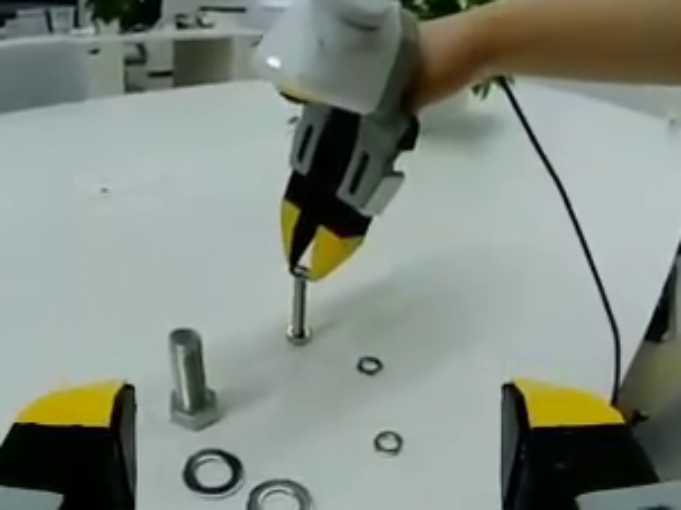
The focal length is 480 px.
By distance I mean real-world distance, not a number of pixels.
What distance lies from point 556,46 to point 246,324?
0.30 metres

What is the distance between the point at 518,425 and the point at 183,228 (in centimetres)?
46.8

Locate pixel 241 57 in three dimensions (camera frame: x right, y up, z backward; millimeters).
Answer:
(-626, 1254, -2797)

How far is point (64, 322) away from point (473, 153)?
74.2 cm

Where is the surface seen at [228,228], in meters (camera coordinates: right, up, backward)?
(-0.124, 0.029, -0.517)

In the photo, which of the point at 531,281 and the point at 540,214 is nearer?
the point at 531,281

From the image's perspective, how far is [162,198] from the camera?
56.9 cm

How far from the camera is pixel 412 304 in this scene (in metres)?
0.42

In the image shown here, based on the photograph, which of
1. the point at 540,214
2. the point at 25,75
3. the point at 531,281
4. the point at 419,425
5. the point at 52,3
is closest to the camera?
the point at 419,425

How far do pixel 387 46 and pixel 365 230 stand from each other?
0.12 m

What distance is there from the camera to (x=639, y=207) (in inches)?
26.74

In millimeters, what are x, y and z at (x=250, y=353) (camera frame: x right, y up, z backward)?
(-66, -75, -348)

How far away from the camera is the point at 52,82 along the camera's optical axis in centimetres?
93.6

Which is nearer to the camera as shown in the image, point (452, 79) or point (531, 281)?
point (452, 79)

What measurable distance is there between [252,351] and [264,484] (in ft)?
0.39

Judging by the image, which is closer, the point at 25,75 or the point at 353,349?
the point at 353,349

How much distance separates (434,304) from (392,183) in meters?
0.17

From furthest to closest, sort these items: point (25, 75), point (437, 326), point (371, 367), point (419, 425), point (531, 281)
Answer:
1. point (25, 75)
2. point (531, 281)
3. point (437, 326)
4. point (371, 367)
5. point (419, 425)

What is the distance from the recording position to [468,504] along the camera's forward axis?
0.25 metres

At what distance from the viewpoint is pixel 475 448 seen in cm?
28.4

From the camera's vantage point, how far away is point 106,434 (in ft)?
0.28

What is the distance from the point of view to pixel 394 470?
0.27 metres

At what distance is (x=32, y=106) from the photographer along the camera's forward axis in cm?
92.3
